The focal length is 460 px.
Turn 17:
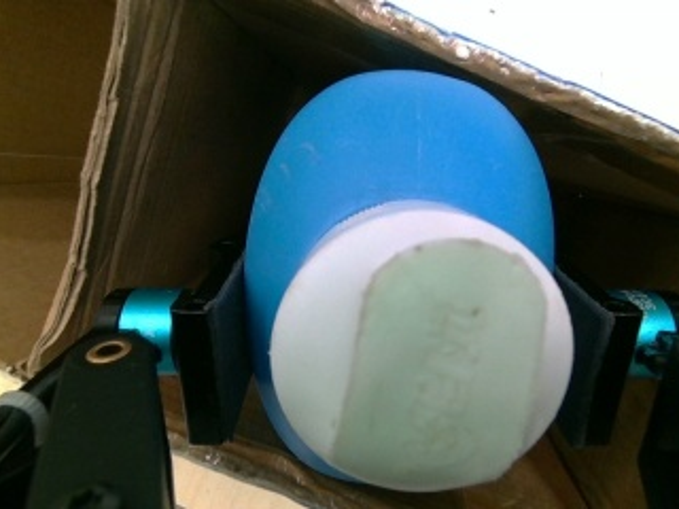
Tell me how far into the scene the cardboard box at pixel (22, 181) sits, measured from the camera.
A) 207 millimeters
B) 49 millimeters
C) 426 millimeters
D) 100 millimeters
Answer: A
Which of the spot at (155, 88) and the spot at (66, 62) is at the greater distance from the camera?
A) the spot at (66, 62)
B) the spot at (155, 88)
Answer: A
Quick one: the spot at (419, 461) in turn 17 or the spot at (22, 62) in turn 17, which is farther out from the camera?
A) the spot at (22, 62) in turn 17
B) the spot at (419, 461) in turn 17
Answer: A
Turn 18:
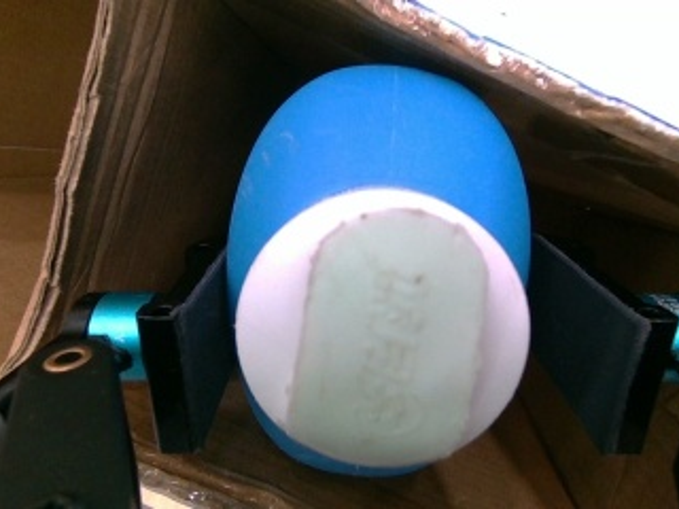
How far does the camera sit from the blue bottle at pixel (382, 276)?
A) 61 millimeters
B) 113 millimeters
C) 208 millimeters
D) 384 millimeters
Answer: A
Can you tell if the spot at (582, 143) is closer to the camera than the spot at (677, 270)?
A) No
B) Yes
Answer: B
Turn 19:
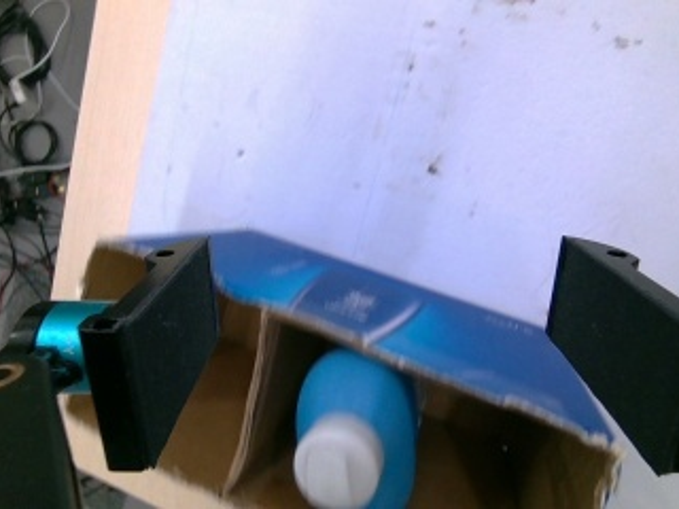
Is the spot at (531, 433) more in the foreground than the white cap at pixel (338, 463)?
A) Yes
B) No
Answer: B
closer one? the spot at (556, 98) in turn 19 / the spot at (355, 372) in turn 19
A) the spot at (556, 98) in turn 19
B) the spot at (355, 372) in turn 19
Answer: B
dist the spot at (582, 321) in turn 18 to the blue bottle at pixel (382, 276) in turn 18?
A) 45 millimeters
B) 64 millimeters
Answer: A
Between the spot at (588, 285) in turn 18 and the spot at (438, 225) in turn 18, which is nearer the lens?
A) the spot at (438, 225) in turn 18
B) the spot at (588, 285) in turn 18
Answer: A
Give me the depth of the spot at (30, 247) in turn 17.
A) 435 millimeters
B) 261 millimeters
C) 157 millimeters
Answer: C
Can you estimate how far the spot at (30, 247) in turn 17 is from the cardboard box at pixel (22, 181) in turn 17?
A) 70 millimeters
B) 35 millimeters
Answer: A
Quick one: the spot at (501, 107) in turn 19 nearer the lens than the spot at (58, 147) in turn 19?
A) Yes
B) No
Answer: A
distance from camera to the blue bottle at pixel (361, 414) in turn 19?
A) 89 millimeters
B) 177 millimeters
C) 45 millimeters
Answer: B
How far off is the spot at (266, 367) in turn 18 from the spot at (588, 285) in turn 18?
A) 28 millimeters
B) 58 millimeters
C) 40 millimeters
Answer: B
